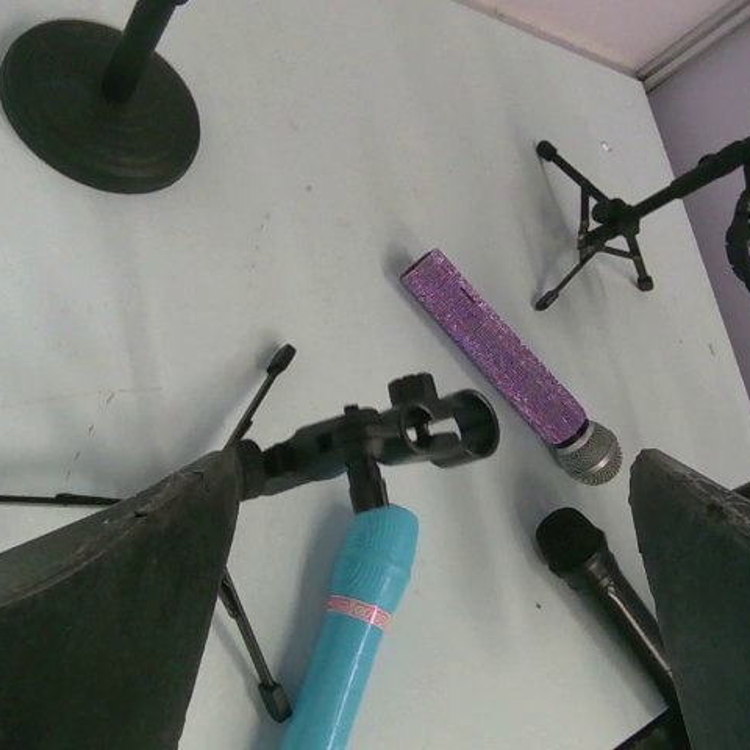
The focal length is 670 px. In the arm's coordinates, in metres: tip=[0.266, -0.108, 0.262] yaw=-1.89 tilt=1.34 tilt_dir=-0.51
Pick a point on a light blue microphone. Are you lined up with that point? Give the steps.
Light blue microphone: pixel (372, 569)
Spot straight below the gripper: (126, 574)
Error right in the picture ≈ 0.123 m
Error up in the picture ≈ 0.008 m
Picture right, in the arm's axes = (cos(yaw), sin(yaw)) = (cos(-1.89), sin(-1.89)) = (-0.314, -0.949)
Picture up, in the arm's axes = (-sin(yaw), cos(yaw)) = (0.949, -0.314)
Move = error right × picture right + error up × picture up = 0.123 × (-0.314, -0.949) + 0.008 × (0.949, -0.314) = (-0.031, -0.119) m
Goal = tip + move = (0.266, -0.108) + (-0.031, -0.119) = (0.235, -0.227) m
Length of the move = √((-0.031)² + (-0.119)²) = 0.123 m
Lined up (within 0.02 m)? 0.123 ≥ 0.02, so no
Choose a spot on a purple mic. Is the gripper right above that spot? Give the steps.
Purple mic: pixel (583, 444)
Spot straight below the gripper: (126, 574)
Error right in the picture ≈ 0.319 m
Error up in the picture ≈ 0.119 m
Picture right, in the arm's axes = (cos(yaw), sin(yaw)) = (cos(-1.89), sin(-1.89)) = (-0.314, -0.949)
Picture up, in the arm's axes = (-sin(yaw), cos(yaw)) = (0.949, -0.314)
Move = error right × picture right + error up × picture up = 0.319 × (-0.314, -0.949) + 0.119 × (0.949, -0.314) = (0.013, -0.340) m
Goal = tip + move = (0.266, -0.108) + (0.013, -0.340) = (0.279, -0.448) m
Length of the move = √(0.013² + (-0.340)²) = 0.340 m
Lined up (within 0.02 m)? 0.340 ≥ 0.02, so no
